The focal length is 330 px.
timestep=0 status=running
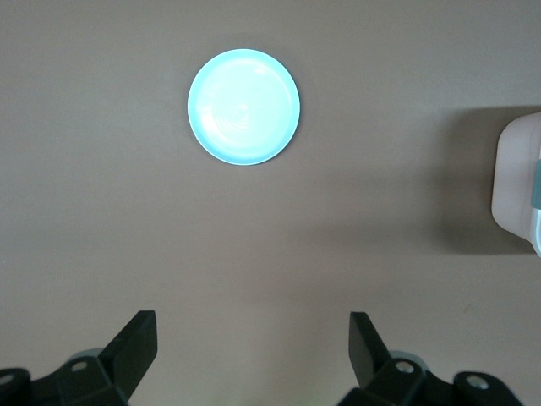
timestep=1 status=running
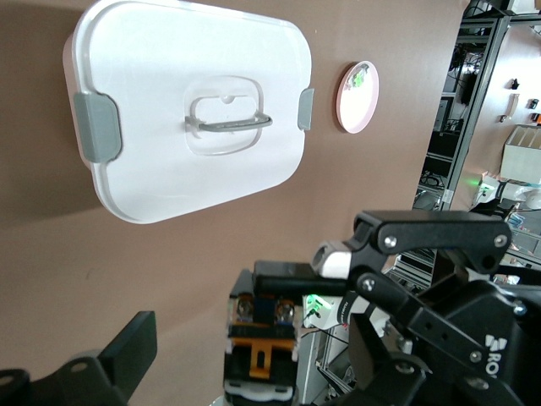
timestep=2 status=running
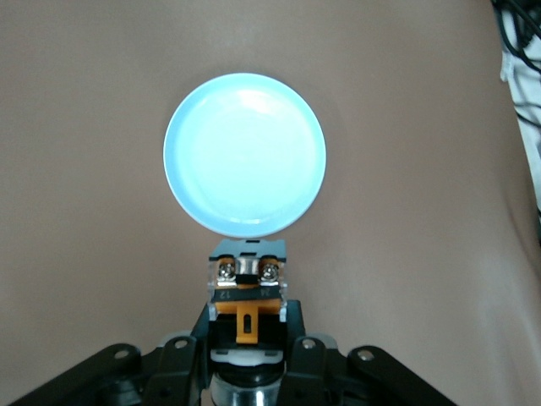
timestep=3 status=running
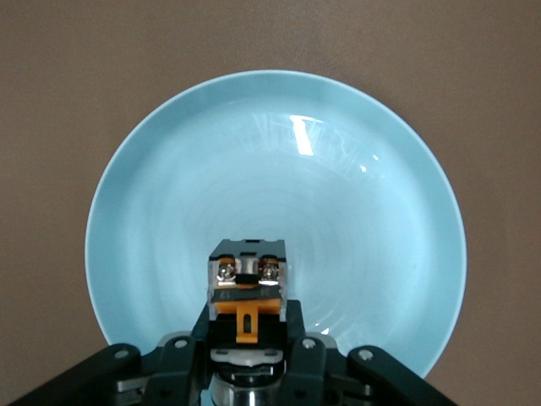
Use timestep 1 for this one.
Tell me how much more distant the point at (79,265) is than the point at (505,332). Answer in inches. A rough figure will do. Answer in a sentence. Behind the point at (505,332), at a greater camera distance, sits the point at (79,265), by 13 in.
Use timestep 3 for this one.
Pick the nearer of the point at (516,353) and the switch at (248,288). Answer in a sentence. Between the point at (516,353) and the switch at (248,288), the one that comes first in depth is the switch at (248,288).
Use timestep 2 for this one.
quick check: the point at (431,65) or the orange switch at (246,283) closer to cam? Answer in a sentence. The nearer to the camera, of the point at (431,65) and the orange switch at (246,283), is the orange switch at (246,283).
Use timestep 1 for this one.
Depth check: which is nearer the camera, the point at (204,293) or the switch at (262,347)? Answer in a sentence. Between the switch at (262,347) and the point at (204,293), the nearer to the camera turns out to be the switch at (262,347).
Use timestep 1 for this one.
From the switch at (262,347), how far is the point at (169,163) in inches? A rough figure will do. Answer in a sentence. The point at (169,163) lies at a distance from the switch at (262,347) of about 11 in.
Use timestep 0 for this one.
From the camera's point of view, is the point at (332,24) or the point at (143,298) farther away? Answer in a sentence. Comparing the point at (143,298) with the point at (332,24), the object at greater depth is the point at (143,298).
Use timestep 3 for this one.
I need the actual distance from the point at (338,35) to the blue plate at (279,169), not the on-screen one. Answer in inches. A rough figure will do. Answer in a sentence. A straight line from the point at (338,35) to the blue plate at (279,169) would be 3 in long.
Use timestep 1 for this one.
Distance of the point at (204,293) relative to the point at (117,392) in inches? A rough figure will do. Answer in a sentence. The distance separating the point at (117,392) and the point at (204,293) is roughly 26 in.
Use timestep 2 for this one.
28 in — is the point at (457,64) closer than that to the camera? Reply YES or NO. YES
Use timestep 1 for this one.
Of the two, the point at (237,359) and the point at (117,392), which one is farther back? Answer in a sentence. Of the point at (237,359) and the point at (117,392), the more distant from the viewpoint is the point at (237,359).
